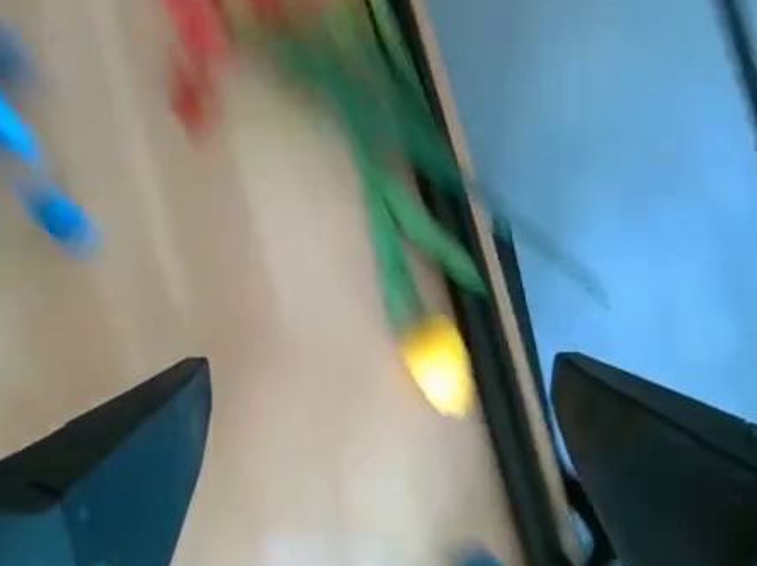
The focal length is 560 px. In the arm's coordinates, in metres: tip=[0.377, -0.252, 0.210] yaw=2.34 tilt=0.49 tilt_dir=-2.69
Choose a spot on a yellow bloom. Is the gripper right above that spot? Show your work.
Yellow bloom: pixel (432, 345)
Where the gripper would land: (277, 360)
Gap right in the picture ~ 0.090 m
Gap up in the picture ~ 0.009 m
Picture right, in the arm's axes = (cos(yaw), sin(yaw)) = (cos(2.34), sin(2.34)) = (-0.696, 0.718)
Picture up, in the arm's axes = (-sin(yaw), cos(yaw)) = (-0.718, -0.696)
Move = gap right * picture right + gap up * picture up = 0.090 * (-0.696, 0.718) + 0.009 * (-0.718, -0.696) = (-0.069, 0.058) m
Goal = tip + move = (0.377, -0.252) + (-0.069, 0.058) = (0.308, -0.194) m
Length of the move = sqrt((-0.069)**2 + 0.058**2) = 0.090 m
Lined up (within 0.02 m)? 0.090 >= 0.02, so no
